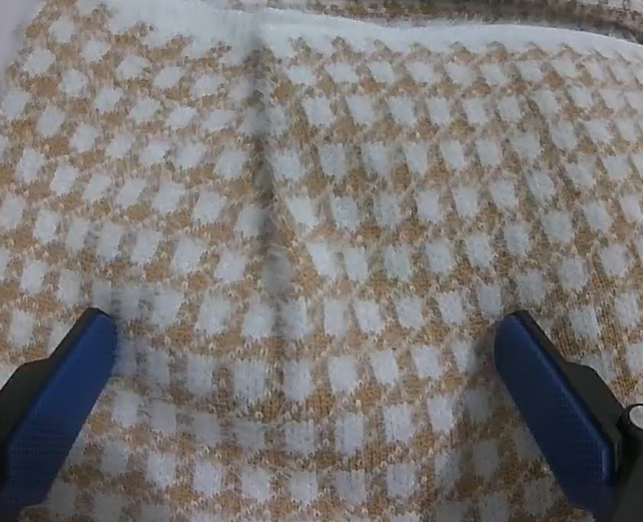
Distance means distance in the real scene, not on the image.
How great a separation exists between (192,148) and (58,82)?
44 millimetres

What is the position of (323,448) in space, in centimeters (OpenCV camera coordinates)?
(0.1, 3.9, 9.2)

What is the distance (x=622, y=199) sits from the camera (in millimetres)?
104

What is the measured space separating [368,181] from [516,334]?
0.162ft

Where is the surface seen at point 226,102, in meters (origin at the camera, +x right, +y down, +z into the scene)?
(-0.025, -0.042, 0.117)

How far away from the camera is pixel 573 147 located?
4.34 inches

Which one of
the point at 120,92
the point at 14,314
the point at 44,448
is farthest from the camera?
the point at 120,92

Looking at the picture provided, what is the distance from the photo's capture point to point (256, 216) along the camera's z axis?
0.11m

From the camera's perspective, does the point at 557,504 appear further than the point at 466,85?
No

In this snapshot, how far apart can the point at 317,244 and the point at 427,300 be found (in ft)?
0.09

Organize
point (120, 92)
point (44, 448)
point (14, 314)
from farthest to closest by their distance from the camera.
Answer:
1. point (120, 92)
2. point (14, 314)
3. point (44, 448)

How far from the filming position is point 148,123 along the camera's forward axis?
11.3cm

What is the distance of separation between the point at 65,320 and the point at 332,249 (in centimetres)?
6.4

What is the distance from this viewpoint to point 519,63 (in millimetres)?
116

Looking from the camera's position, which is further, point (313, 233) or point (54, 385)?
point (313, 233)

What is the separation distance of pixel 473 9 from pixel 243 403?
0.14 meters

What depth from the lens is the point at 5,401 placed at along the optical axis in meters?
0.07

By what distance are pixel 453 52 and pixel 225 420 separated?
11.2 cm

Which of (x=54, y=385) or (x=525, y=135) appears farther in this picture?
(x=525, y=135)

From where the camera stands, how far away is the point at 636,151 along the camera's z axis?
110mm

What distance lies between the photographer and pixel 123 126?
11.0cm

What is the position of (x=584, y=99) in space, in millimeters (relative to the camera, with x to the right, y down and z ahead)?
(76, -43, 113)

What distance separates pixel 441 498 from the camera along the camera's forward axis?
0.09 metres
